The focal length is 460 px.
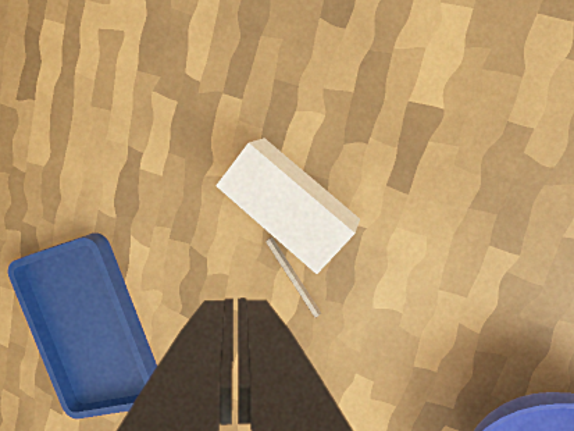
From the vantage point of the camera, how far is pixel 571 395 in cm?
30.4

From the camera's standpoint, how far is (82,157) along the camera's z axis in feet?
1.284

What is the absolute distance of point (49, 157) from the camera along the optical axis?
400mm

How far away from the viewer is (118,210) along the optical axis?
395 mm

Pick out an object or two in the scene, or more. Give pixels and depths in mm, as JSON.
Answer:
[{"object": "tray", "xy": [84, 326], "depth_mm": 432}, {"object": "block", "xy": [288, 203], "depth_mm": 316}]

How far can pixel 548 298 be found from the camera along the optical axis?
0.328 metres

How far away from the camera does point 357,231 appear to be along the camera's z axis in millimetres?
348

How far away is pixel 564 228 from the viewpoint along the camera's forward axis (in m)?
0.314

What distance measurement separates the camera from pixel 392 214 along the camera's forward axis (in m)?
0.339
